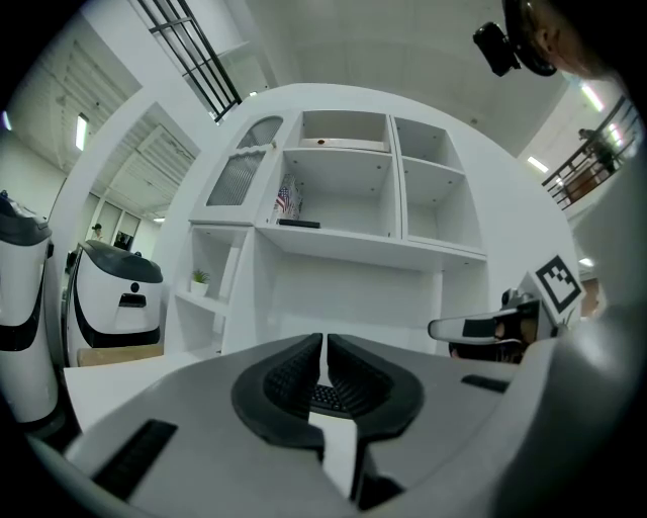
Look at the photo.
[request] At which pixel can you see a shelf, and how far away, in millimeters? It may not be in the frame, in which case answer "missing".
[reply] (354, 240), 393 mm
[request] I'm checking: point (372, 201) further than 320 mm from the camera? (yes/no)
[reply] yes
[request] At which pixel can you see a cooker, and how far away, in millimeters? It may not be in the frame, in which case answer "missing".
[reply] missing
